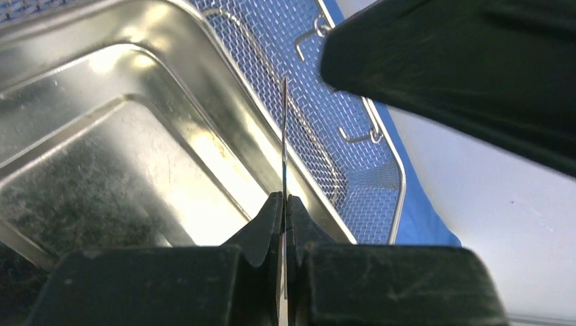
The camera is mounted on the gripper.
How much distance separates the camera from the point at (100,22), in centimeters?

about 13.1 centimeters

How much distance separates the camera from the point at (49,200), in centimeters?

about 12.8 centimeters

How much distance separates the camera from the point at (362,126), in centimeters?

about 28.2 centimeters

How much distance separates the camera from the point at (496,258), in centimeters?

about 60.4 centimeters

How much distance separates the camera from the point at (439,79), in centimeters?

about 6.1 centimeters

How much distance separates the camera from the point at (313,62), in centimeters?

about 26.0 centimeters

